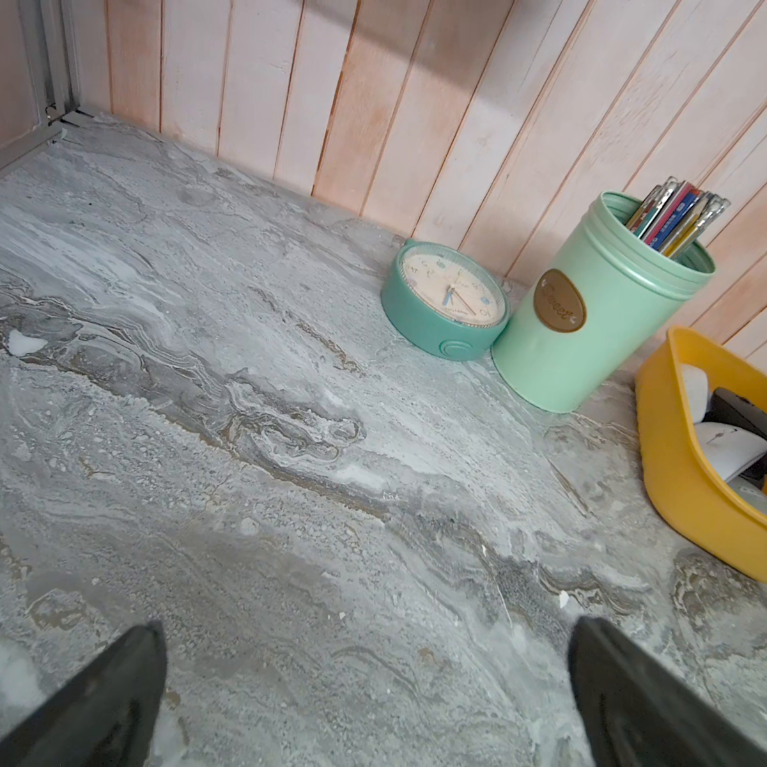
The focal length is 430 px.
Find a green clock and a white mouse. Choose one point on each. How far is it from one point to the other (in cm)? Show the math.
Green clock: pixel (444, 302), depth ≈ 39.5 cm
White mouse: pixel (734, 449), depth ≈ 36.7 cm
Difference in the image plane ≈ 27.2 cm
Depth difference = 39.5 − 36.7 = 2.8 cm
Total distance = √(difference in the image plane² + depth difference²) = √(27.2² + 2.8²) = 27.3 cm
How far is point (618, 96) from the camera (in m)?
0.44
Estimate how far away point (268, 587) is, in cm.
23.2
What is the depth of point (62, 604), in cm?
19.8
